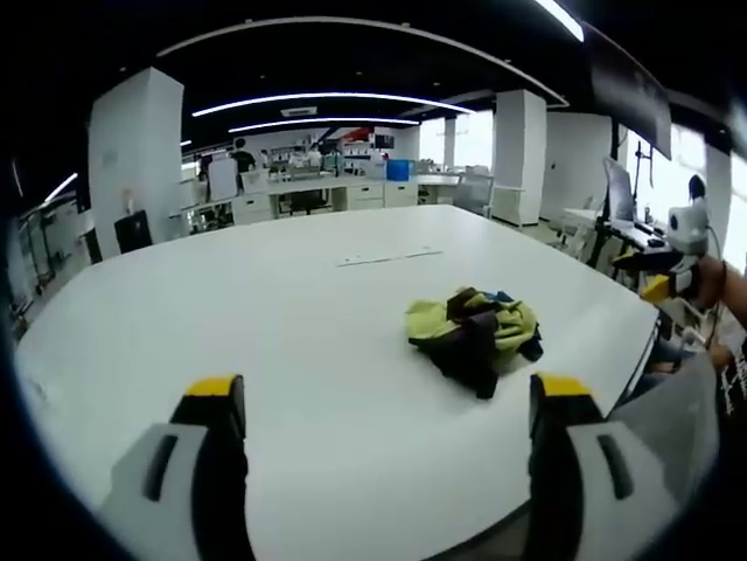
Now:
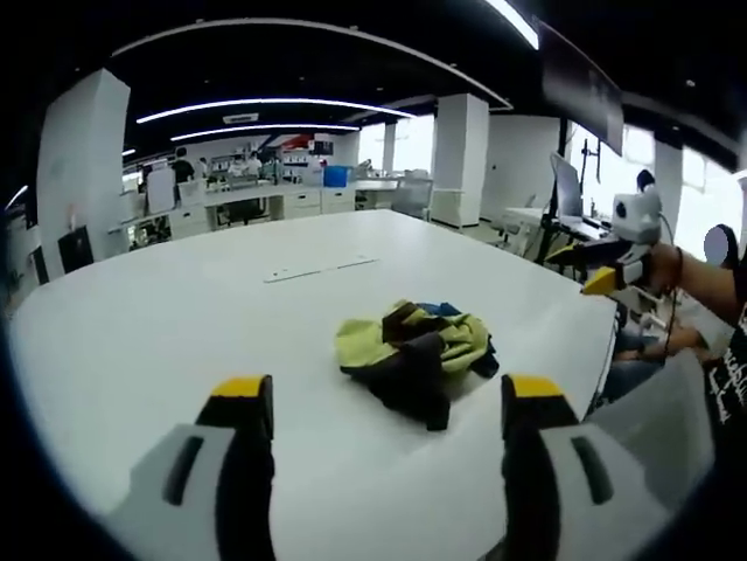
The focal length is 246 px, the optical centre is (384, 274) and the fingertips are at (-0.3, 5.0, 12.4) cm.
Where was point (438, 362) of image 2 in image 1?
[492, 339]
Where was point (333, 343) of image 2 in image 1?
[403, 319]
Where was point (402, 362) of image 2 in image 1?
[462, 336]
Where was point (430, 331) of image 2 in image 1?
[488, 310]
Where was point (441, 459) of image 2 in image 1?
[486, 424]
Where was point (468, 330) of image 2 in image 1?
[519, 315]
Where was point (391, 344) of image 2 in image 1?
[454, 321]
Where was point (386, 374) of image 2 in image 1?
[447, 347]
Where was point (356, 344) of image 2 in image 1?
[422, 321]
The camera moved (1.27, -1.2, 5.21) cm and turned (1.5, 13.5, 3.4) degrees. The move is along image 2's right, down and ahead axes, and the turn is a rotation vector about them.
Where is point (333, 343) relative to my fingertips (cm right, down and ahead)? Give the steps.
Match in image 1: (403, 319)
Lens distortion: too large to triangulate
Estimated depth ≈ 34.3 cm
Right of the camera ≈ -7.4 cm
Down from the camera ≈ 9.9 cm
From the fingertips = (right, down, depth) - fingertips = (-7.4, 9.9, 34.3) - (-0.3, 5.0, 12.4) = (-7.1, 4.9, 21.9) cm
Would closing now pinch that exact spot? no
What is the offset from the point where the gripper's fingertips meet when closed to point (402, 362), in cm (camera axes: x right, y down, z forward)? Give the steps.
Match in image 1: (462, 336)
Lens distortion: small
Without the rotation = (462, 336) rotated by (-1.5, -13.5, -3.4) degrees = (405, 337)
Parallax in y = 337 - 362 = -25 px
Pixels from centre = 337 - 274 = 63 px
Depth = (focal length × move down - pixels from centre × move ahead) / parallax = (246 × (-1.2) - 63 × 5.21) / (-25) = (-295.2 - 328.23) / (-25) = -623.43 / (-25) = 24.9 cm
Right of the camera ≈ 1.9 cm
Down from the camera ≈ 9.3 cm
From the fingertips = (right, down, depth) - fingertips = (1.9, 9.3, 24.9) - (-0.3, 5.0, 12.4) = (2.2, 4.3, 12.5) cm
Would closing now pinch that exact spot? no
